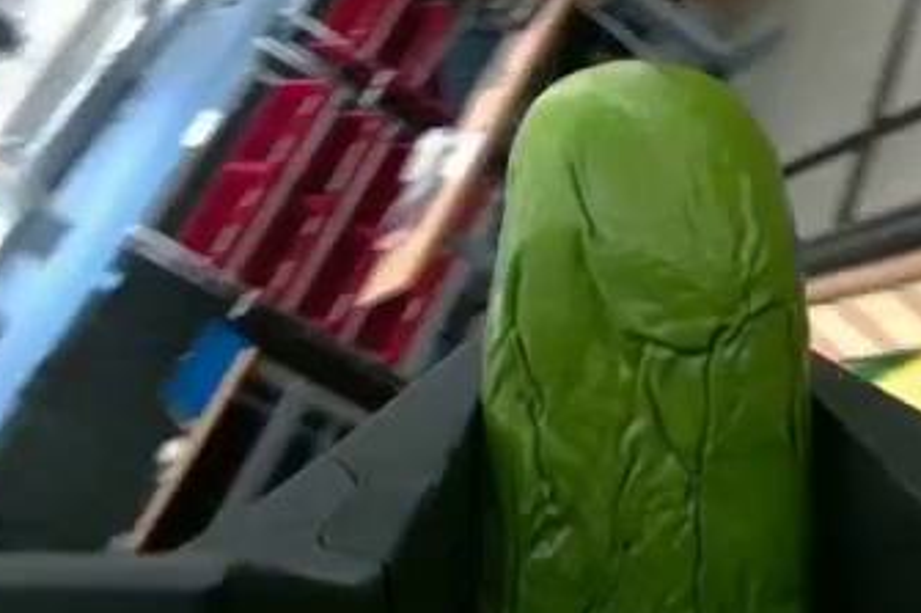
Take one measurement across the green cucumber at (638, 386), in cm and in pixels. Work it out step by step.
Physical size ≈ 3.0 cm
Opposite edges: (482, 386), (806, 386)
Apparent size = 806 − 482 = 324 px
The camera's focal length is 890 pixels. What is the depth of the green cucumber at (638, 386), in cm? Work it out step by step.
Depth = focal length × physical size / apparent size = 890 × 3.0 / 324 = 8.2 cm
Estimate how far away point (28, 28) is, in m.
4.059
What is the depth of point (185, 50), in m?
4.494
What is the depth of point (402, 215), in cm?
299.6
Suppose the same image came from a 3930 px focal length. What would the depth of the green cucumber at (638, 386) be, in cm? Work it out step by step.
Depth = focal length × physical size / apparent size = 3930 × 3.0 / 324 = 36.4 cm
